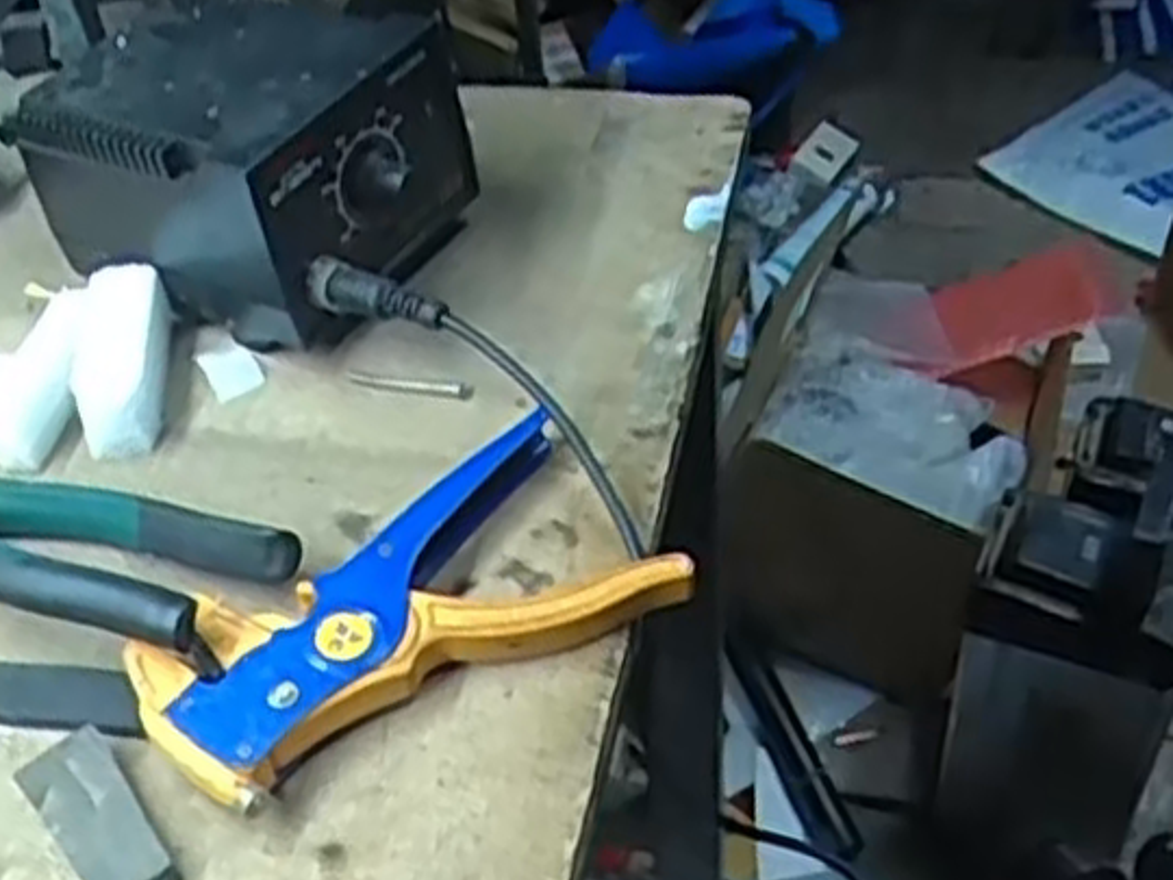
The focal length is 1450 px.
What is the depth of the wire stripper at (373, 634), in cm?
46.2
